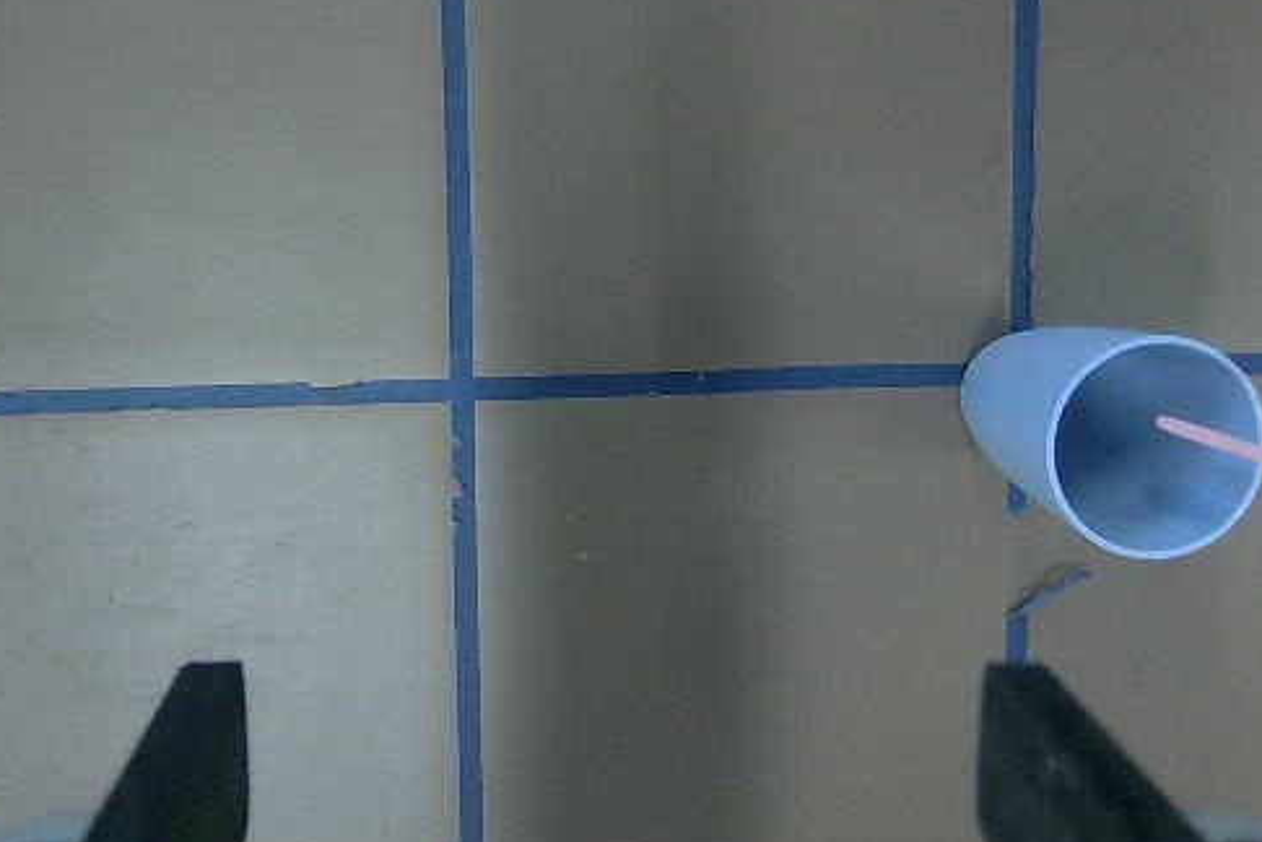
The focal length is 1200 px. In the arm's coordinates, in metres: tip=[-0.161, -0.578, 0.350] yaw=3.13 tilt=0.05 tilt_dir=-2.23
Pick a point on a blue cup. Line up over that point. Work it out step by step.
Blue cup: at (1060, 404)
Spot straight below the gripper: (516, 338)
Gap right in the image ≈ 0.188 m
Gap up in the image ≈ -0.013 m
Image right, in the arm's axes = (cos(yaw), sin(yaw)) = (cos(3.13), sin(3.13)) = (-1.000, 0.012)
Image up, in the arm's axes = (-sin(yaw), cos(yaw)) = (-0.012, -1.000)
Move = gap right × image right + gap up × image up = 0.188 × (-1.000, 0.012) + (-0.013) × (-0.012, -1.000) = (-0.188, 0.015) m
New position = tip + move = (-0.161, -0.578) + (-0.188, 0.015) = (-0.349, -0.563) m
Length of the move = √((-0.188)² + 0.015²) = 0.189 m
Lined up already (within 0.02 m)? 0.189 ≥ 0.02, so no
